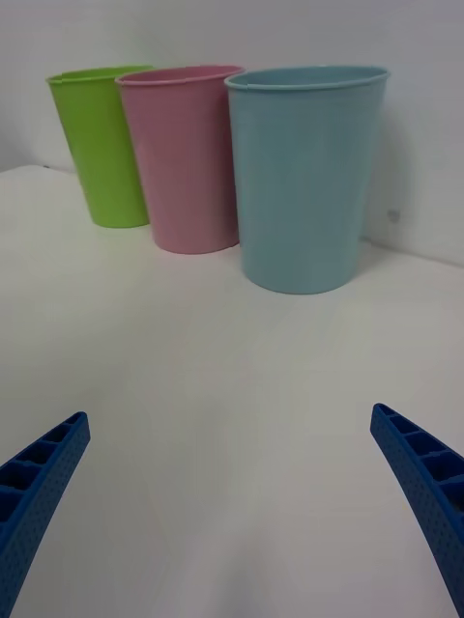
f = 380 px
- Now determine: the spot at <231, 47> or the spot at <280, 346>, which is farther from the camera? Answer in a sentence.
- Of the pair the spot at <231, 47> and the spot at <280, 346>, the one farther out is the spot at <231, 47>.
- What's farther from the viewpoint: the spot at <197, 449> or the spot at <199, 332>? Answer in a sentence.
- Ranking the spot at <197, 449> and the spot at <199, 332> by depth, the farther comes out as the spot at <199, 332>.
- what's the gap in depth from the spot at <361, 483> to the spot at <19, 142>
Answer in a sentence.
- Depth-wise, the spot at <19, 142> exceeds the spot at <361, 483> by 725 millimeters.
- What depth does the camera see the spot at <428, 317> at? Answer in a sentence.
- From the lens, the spot at <428, 317> is about 411 millimeters away.
